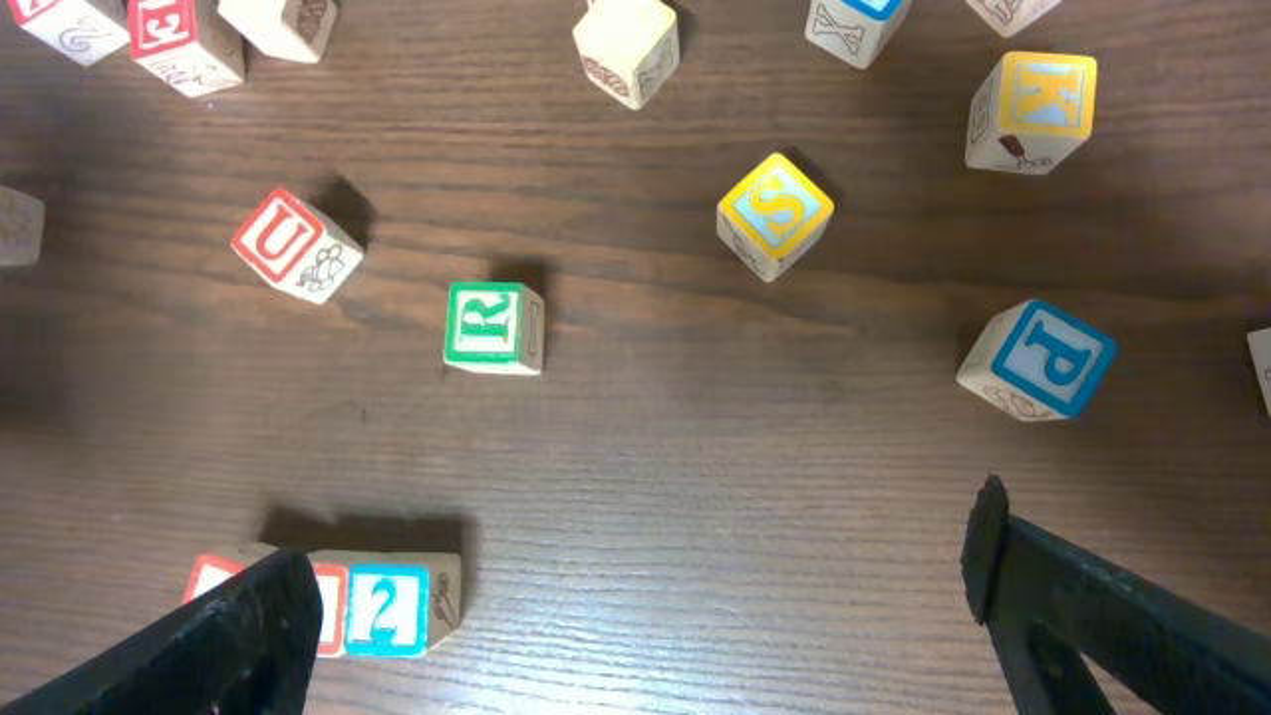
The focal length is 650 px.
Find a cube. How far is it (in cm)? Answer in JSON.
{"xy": [497, 314], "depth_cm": 23.2}
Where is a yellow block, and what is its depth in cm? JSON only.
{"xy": [775, 205], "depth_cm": 22.5}
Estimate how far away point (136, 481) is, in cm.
27.2
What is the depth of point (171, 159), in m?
0.295
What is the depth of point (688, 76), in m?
0.269
